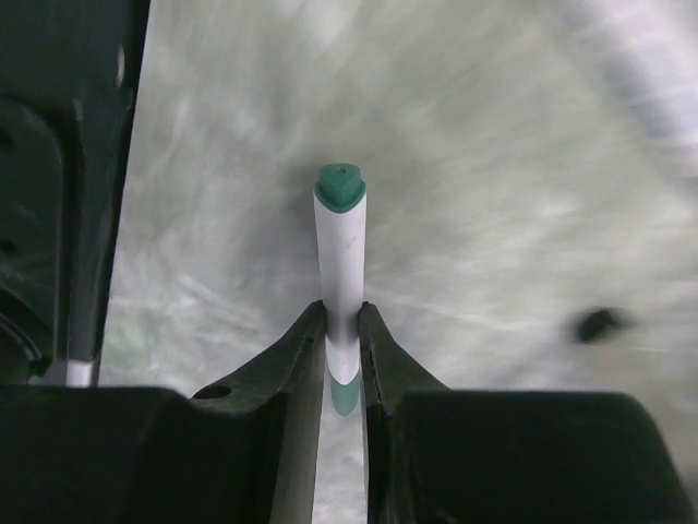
- the spot at (194, 81) range from camera: 11 cm
- 3D distance between the spot at (506, 288) and the spot at (647, 345): 8 cm
- the spot at (519, 142) depth: 13 cm
- closer one (the spot at (151, 163), the spot at (647, 345)): the spot at (151, 163)
- the spot at (506, 288) camera distance: 16 cm
